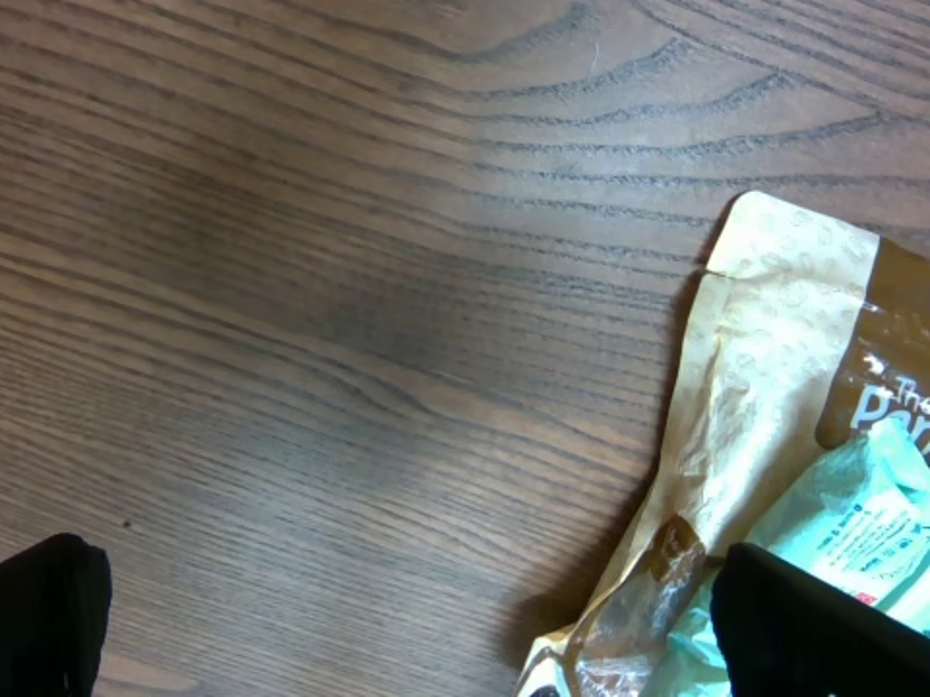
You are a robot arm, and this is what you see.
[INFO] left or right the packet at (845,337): Right.
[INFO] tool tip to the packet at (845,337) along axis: 10 centimeters.
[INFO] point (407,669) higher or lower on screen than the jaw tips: Lower.
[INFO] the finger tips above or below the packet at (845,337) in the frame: Below.
